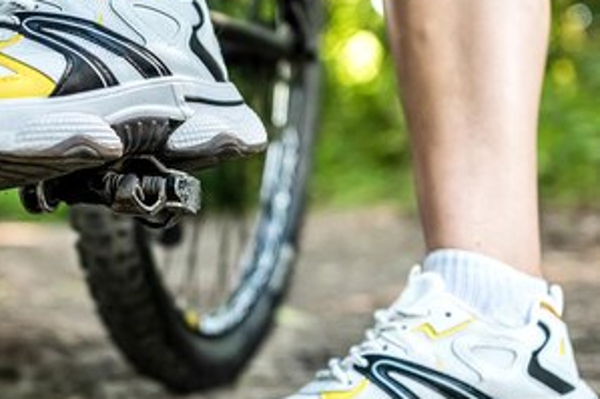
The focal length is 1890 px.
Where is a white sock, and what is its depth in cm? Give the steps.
Location: (486, 283)
Endpoints: (426, 255), (532, 303)
Size in pixels = √((532 - 426)² + (303 - 255)²) = 116 px
True size ≈ 7.8 cm
Distance = focal length · true size / size in pixels = 1890 · 7.8 / 116 = 127.1 cm
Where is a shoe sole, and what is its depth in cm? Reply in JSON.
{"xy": [35, 141], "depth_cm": 110.6}
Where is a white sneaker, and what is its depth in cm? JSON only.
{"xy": [43, 87], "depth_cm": 112.0}
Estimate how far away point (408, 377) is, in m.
1.24
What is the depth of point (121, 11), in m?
1.18
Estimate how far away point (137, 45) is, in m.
1.17
